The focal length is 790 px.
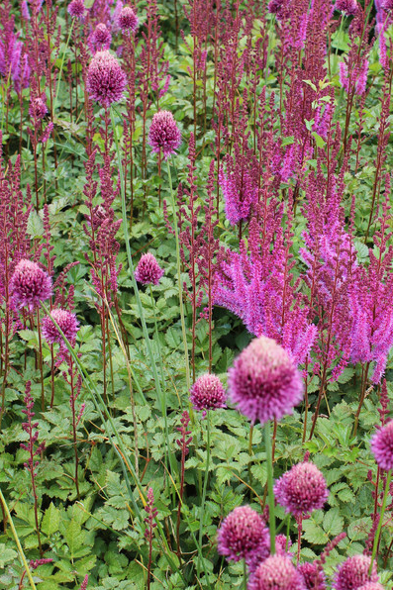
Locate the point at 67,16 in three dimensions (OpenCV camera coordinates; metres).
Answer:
(-0.90, -1.94, 5.44)

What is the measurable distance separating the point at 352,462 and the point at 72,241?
5.48 ft

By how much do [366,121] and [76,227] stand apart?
5.34 ft

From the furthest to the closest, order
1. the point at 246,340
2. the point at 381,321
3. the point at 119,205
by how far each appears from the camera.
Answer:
the point at 119,205 > the point at 246,340 > the point at 381,321

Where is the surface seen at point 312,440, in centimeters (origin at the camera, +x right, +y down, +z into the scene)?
(37, 46, 248)

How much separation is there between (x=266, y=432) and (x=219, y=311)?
6.07 feet

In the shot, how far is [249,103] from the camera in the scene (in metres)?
4.09

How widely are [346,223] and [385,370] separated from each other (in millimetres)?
948

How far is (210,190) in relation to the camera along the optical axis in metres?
2.49

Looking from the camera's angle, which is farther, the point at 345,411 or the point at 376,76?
the point at 376,76

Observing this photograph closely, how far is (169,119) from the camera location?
2.68 m

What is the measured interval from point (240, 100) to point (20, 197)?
5.11ft

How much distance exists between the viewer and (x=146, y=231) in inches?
135

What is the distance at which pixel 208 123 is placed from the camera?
4.41m

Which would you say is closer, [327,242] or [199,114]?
[327,242]

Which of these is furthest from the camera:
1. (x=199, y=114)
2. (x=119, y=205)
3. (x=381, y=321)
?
(x=199, y=114)

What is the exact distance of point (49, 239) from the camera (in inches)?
106

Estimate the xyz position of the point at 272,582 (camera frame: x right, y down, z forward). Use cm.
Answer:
(13, 48, 133)

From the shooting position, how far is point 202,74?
396cm

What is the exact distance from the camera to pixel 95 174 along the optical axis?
310 cm

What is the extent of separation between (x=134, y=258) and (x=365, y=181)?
1.26 m

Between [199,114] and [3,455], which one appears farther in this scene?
[199,114]

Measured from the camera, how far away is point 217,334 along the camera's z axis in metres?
3.05
